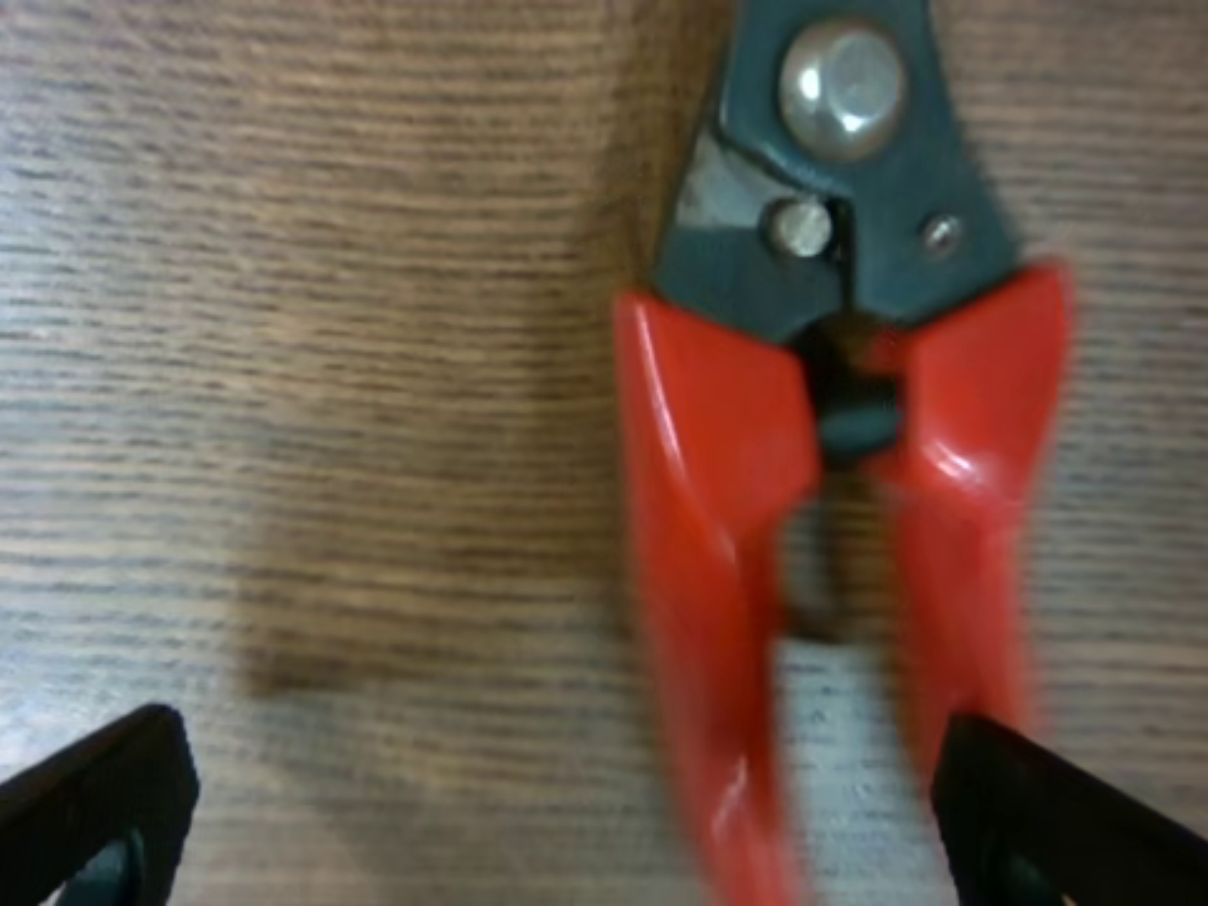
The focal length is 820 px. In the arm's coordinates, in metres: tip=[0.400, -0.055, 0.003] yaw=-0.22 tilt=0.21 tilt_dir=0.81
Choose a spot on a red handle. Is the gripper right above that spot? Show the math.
Red handle: at (980, 366)
Going straight down, the gripper lands at: (553, 679)
Offset right in the picture ≈ 0.043 m
Offset up in the picture ≈ 0.045 m
Picture right, in the arm's axes = (cos(yaw), sin(yaw)) = (cos(-0.22), sin(-0.22)) = (0.976, -0.218)
Picture up, in the arm's axes = (-sin(yaw), cos(yaw)) = (0.218, 0.976)
Move = offset right × picture right + offset up × picture up = 0.043 × (0.976, -0.218) + 0.045 × (0.218, 0.976) = (0.052, 0.035) m
Target = tip + move = (0.400, -0.055) + (0.052, 0.035) = (0.452, -0.020) m
Distance to move = √(0.052² + 0.035²) = 0.063 m
Lined up (within 0.02 m)? 0.063 ≥ 0.02, so no
